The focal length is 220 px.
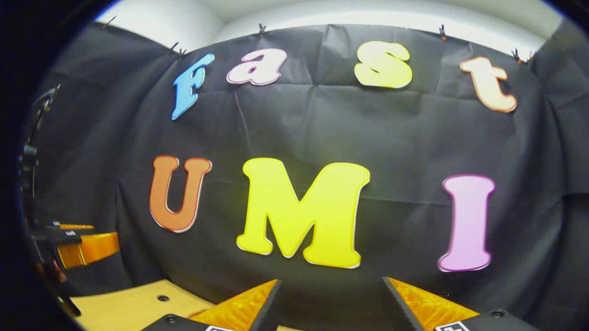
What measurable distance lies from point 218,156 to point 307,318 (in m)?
0.65

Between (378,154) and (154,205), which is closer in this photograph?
(378,154)

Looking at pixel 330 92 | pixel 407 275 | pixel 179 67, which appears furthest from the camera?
pixel 179 67

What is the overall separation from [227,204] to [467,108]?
2.693 ft

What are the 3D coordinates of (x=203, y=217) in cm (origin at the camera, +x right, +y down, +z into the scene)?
(-31.5, 18.8, 64.7)

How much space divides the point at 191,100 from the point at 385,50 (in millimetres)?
777

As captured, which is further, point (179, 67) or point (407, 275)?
point (179, 67)

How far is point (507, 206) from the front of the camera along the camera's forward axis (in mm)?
371

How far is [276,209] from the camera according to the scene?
0.57 meters

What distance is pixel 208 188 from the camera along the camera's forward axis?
0.66m

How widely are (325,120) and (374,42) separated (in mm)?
402

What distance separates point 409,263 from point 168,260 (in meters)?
0.87

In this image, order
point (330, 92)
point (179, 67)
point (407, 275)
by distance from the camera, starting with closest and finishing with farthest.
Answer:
point (407, 275)
point (330, 92)
point (179, 67)

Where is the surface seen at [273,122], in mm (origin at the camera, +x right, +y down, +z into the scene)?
(-66, -149, 629)

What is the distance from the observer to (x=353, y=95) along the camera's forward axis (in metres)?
0.57

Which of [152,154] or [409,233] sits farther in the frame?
[152,154]

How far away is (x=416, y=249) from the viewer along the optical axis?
442mm

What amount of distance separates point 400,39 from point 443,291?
3.150 feet

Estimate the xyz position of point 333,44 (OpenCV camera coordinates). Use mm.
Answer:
(115, -494, 627)

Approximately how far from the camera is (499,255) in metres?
0.34

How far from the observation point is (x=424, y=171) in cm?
47.3

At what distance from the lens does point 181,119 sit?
0.78 metres

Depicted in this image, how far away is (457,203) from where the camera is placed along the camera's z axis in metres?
0.43
